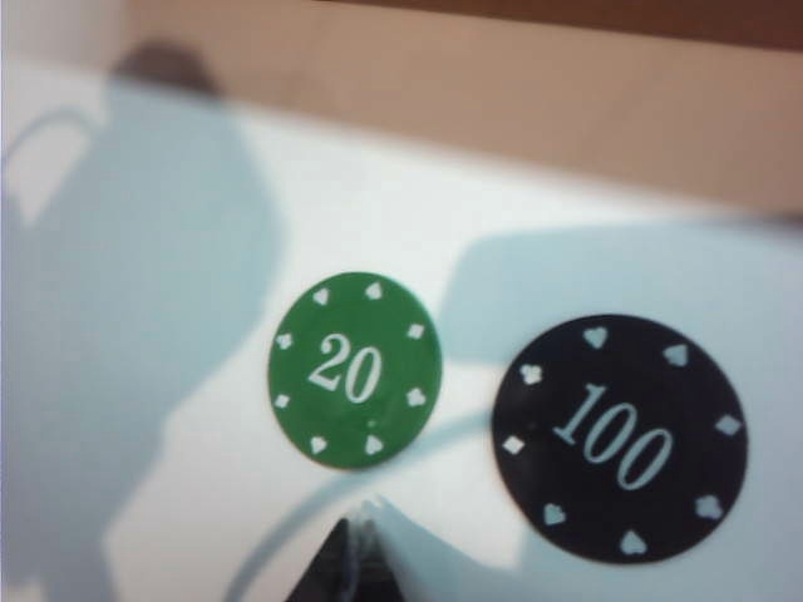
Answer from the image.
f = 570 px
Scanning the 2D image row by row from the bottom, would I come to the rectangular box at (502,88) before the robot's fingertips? no
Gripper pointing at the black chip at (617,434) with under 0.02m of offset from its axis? no
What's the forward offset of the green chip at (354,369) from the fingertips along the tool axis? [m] 0.027m
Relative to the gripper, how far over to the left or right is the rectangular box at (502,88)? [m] 0.026m right
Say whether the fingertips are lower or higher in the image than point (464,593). higher
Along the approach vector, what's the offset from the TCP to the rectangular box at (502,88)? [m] 0.054m
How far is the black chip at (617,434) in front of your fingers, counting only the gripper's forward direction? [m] 0.005m
